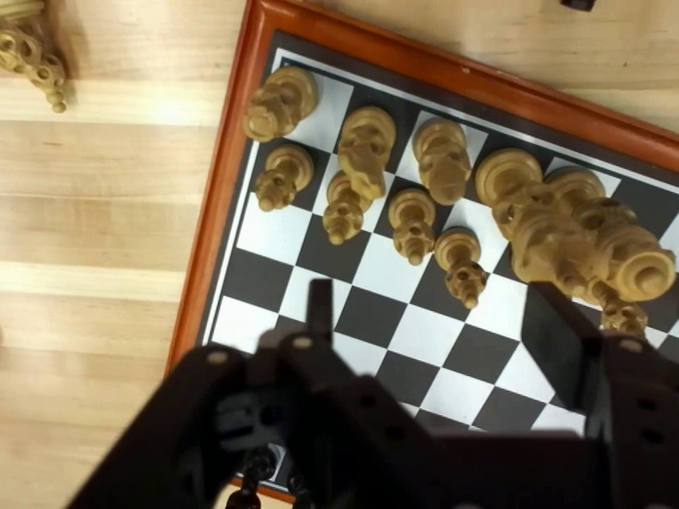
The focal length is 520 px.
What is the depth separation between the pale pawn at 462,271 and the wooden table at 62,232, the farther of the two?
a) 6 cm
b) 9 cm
b)
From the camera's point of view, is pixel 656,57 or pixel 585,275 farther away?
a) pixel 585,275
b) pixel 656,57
b)
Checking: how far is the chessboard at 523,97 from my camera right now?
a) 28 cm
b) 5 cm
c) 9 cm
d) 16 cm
a)
